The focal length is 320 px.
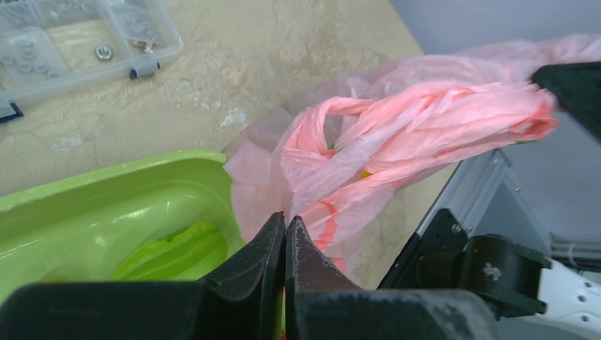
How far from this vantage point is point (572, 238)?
1.994 feet

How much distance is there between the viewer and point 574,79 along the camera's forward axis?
20.0 centimetres

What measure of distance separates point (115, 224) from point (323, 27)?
0.355m

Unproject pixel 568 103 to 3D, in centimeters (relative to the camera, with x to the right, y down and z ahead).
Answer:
(17.1, -4.2, 20.1)

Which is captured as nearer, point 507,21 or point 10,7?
point 10,7

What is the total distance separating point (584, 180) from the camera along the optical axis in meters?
0.529

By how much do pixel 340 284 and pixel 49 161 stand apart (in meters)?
0.310

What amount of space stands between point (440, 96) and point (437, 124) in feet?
0.051

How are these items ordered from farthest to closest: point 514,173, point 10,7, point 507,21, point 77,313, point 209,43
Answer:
point 514,173, point 507,21, point 209,43, point 10,7, point 77,313

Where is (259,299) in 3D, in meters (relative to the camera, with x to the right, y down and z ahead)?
(-0.008, 0.026, 0.064)

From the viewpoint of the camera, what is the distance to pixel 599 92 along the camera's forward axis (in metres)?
0.193

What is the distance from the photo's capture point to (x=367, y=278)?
41.9cm

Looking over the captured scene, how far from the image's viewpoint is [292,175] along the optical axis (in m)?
0.143

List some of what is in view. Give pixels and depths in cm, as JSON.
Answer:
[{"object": "tray", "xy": [94, 203], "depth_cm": 26.6}, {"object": "bag", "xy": [401, 129], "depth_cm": 16.3}]

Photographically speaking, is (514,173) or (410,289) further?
(514,173)

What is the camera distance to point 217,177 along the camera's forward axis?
0.298 m

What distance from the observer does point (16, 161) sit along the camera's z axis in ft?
0.889

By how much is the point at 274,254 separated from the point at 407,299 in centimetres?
6.9
